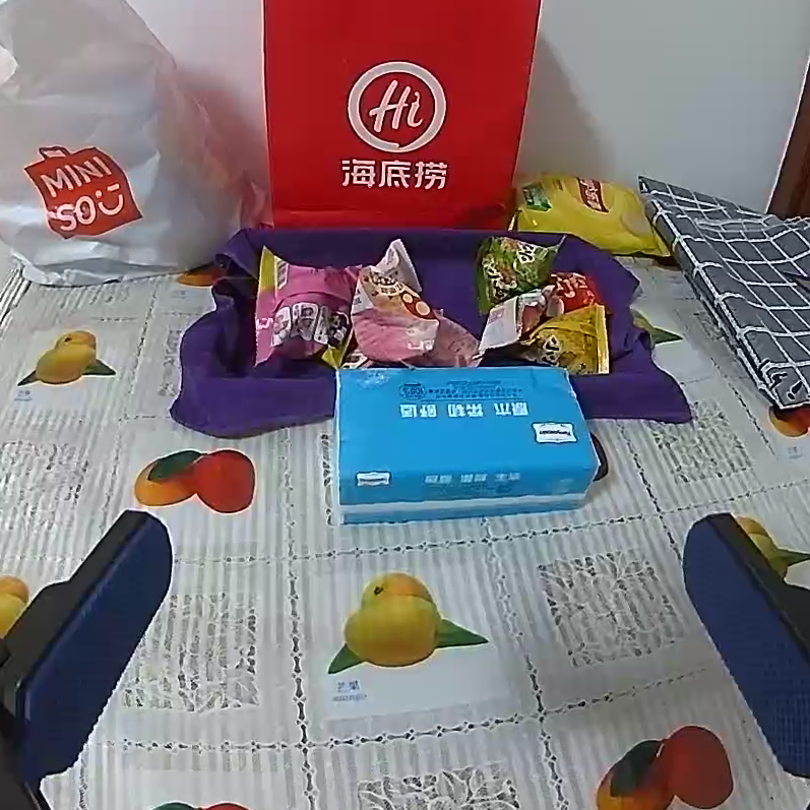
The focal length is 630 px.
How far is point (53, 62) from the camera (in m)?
0.363
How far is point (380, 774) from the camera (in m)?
0.255
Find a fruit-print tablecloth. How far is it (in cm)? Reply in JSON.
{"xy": [397, 652], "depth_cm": 30.7}
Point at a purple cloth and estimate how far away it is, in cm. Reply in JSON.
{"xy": [225, 368], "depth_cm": 43.8}
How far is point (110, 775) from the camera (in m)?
0.229
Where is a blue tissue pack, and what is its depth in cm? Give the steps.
Pixel: (463, 444)
Edge pixels: (332, 447), (592, 436)
Size in the image = √((592 - 332)² + (447 - 436)²) = 260 px
Physical size ≈ 15.6 cm
Distance = focal length · physical size / size in the image = 630 · 15.6 / 260 = 37.8 cm
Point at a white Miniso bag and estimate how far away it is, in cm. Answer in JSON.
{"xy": [72, 144], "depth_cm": 42.5}
